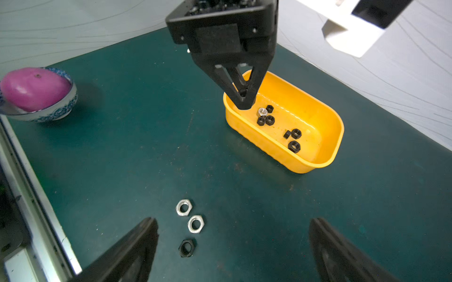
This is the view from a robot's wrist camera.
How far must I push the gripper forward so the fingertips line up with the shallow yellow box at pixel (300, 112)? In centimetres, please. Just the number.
33.9
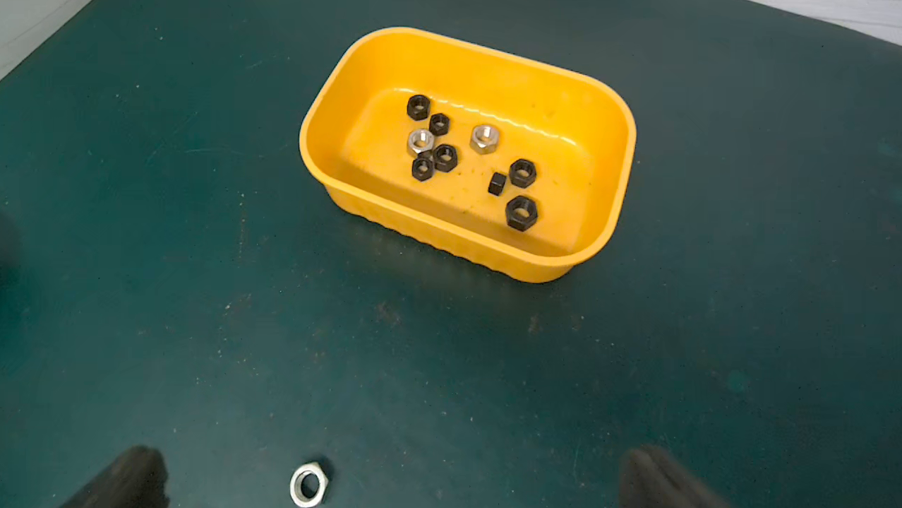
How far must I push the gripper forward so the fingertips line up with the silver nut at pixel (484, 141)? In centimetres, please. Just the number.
36.3
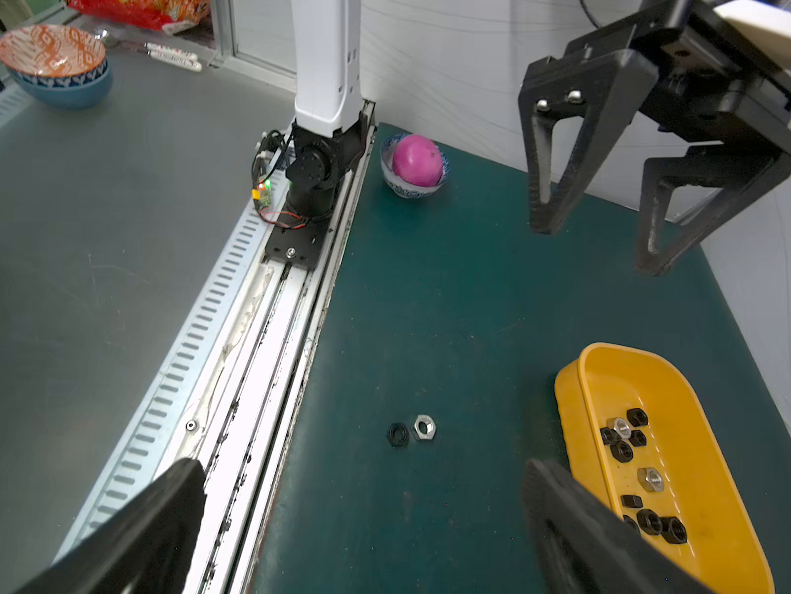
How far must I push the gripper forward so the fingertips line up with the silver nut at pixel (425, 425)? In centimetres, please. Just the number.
22.2
